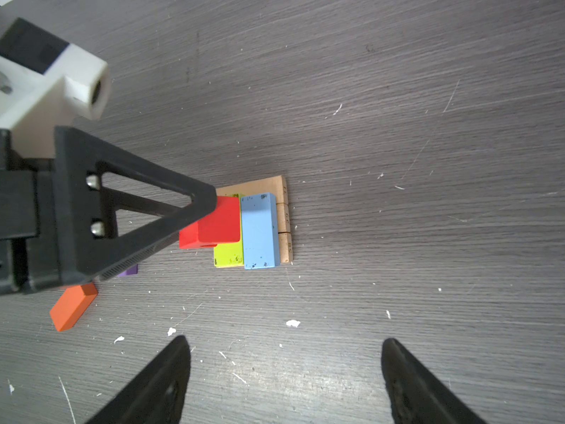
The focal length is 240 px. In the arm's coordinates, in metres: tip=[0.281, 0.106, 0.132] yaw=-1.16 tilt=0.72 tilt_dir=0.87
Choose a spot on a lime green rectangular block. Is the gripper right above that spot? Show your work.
Lime green rectangular block: pixel (228, 253)
Going straight down, the gripper lands at: (335, 297)
Offset right in the picture ~ -0.088 m
Offset up in the picture ~ 0.036 m
Picture right, in the arm's axes = (cos(yaw), sin(yaw)) = (cos(-1.16), sin(-1.16)) = (0.399, -0.917)
Picture up, in the arm's axes = (-sin(yaw), cos(yaw)) = (0.917, 0.399)
Move = offset right * picture right + offset up * picture up = -0.088 * (0.399, -0.917) + 0.036 * (0.917, 0.399) = (-0.002, 0.095) m
Target = tip + move = (0.281, 0.106) + (-0.002, 0.095) = (0.279, 0.201) m
Distance to move = sqrt((-0.002)**2 + 0.095**2) = 0.095 m
Lined up (within 0.02 m)? 0.095 >= 0.02, so no
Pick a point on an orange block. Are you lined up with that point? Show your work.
Orange block: pixel (70, 306)
Going straight down, the gripper lands at: (335, 297)
Offset right in the picture ~ -0.319 m
Offset up in the picture ~ -0.023 m
Picture right, in the arm's axes = (cos(yaw), sin(yaw)) = (cos(-1.16), sin(-1.16)) = (0.399, -0.917)
Picture up, in the arm's axes = (-sin(yaw), cos(yaw)) = (0.917, 0.399)
Move = offset right * picture right + offset up * picture up = -0.319 * (0.399, -0.917) + (-0.023) * (0.917, 0.399) = (-0.148, 0.283) m
Target = tip + move = (0.281, 0.106) + (-0.148, 0.283) = (0.133, 0.389) m
Distance to move = sqrt((-0.148)**2 + 0.283**2) = 0.319 m
Lined up (within 0.02 m)? 0.319 >= 0.02, so no
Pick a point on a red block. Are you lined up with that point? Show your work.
Red block: pixel (216, 228)
Going straight down, the gripper lands at: (335, 297)
Offset right in the picture ~ -0.064 m
Offset up in the picture ~ 0.051 m
Picture right, in the arm's axes = (cos(yaw), sin(yaw)) = (cos(-1.16), sin(-1.16)) = (0.399, -0.917)
Picture up, in the arm's axes = (-sin(yaw), cos(yaw)) = (0.917, 0.399)
Move = offset right * picture right + offset up * picture up = -0.064 * (0.399, -0.917) + 0.051 * (0.917, 0.399) = (0.021, 0.079) m
Target = tip + move = (0.281, 0.106) + (0.021, 0.079) = (0.302, 0.185) m
Distance to move = sqrt(0.021**2 + 0.079**2) = 0.082 m
Lined up (within 0.02 m)? 0.082 >= 0.02, so no
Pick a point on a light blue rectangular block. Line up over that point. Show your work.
Light blue rectangular block: pixel (259, 206)
Going straight down, the gripper lands at: (335, 297)
Offset right in the picture ~ -0.058 m
Offset up in the picture ~ 0.073 m
Picture right, in the arm's axes = (cos(yaw), sin(yaw)) = (cos(-1.16), sin(-1.16)) = (0.399, -0.917)
Picture up, in the arm's axes = (-sin(yaw), cos(yaw)) = (0.917, 0.399)
Move = offset right * picture right + offset up * picture up = -0.058 * (0.399, -0.917) + 0.073 * (0.917, 0.399) = (0.044, 0.082) m
Target = tip + move = (0.281, 0.106) + (0.044, 0.082) = (0.325, 0.188) m
Distance to move = sqrt(0.044**2 + 0.082**2) = 0.093 m
Lined up already (within 0.02 m)? 0.093 >= 0.02, so no
